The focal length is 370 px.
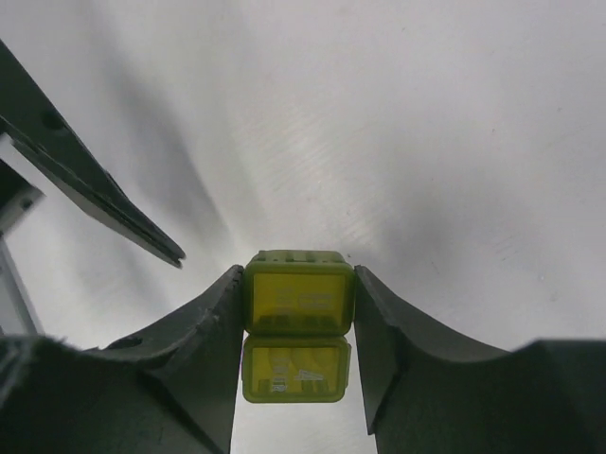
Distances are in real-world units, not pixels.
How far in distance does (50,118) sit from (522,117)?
0.774ft

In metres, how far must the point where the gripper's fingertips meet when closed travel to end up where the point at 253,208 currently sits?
0.105

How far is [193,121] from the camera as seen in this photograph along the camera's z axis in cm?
25.8

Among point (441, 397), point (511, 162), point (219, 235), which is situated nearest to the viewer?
point (441, 397)

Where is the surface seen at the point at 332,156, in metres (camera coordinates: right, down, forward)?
(0.018, -0.046, 0.233)

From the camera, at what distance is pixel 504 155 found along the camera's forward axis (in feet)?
0.686

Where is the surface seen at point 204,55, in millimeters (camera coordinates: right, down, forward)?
(-70, -123, 258)

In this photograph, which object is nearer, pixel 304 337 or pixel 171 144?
pixel 304 337

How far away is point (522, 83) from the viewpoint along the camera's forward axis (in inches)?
8.21

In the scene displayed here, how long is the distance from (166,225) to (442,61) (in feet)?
0.687

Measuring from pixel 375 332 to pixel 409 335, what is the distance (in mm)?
22

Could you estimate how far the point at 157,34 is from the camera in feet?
0.882

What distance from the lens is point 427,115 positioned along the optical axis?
0.220 m

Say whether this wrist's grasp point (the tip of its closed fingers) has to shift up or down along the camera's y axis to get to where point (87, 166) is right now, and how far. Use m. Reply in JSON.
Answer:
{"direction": "up", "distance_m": 0.045}

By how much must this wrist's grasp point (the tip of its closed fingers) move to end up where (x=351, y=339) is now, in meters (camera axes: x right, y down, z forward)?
(0.030, 0.049, 0.075)

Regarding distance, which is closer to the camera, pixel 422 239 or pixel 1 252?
pixel 422 239

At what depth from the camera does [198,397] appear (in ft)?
0.250

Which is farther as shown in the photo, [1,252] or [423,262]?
[1,252]

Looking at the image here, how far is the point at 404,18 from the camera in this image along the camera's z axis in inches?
8.91

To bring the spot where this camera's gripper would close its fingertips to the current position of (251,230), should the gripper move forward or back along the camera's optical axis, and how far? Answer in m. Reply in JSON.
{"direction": "forward", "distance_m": 0.094}

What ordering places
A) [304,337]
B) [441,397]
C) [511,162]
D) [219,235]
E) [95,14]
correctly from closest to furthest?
1. [441,397]
2. [304,337]
3. [511,162]
4. [219,235]
5. [95,14]

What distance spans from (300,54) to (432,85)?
0.087 metres

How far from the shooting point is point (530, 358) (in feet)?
0.126

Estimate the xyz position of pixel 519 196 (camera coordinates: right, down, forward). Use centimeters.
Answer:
(12.1, -1.9, 20.6)

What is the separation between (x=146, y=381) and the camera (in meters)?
0.052

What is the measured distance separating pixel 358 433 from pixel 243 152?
0.192 metres

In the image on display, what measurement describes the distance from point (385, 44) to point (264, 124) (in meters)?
0.091
